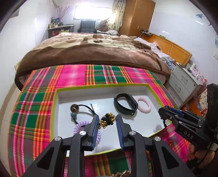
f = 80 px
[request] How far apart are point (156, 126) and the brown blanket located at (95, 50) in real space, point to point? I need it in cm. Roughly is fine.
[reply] 68 cm
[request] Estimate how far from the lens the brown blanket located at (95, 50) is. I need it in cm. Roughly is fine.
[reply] 63 cm
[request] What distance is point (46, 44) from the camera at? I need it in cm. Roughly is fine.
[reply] 54 cm
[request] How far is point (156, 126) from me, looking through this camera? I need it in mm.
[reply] 187 mm
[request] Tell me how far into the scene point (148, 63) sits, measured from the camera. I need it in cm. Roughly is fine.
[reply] 74 cm
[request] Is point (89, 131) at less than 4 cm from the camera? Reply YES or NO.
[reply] NO
